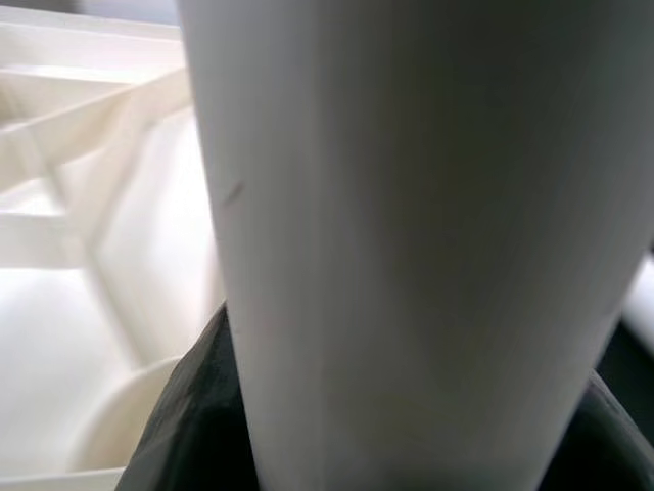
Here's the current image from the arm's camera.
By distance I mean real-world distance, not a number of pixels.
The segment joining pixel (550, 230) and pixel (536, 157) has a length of 9 mm.
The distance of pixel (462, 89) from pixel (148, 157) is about 354 mm.
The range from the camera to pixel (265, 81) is 49 mm.
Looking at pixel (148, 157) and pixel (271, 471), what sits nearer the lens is pixel (271, 471).
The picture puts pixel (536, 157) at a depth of 45 mm.
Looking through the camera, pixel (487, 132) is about 44 mm away.
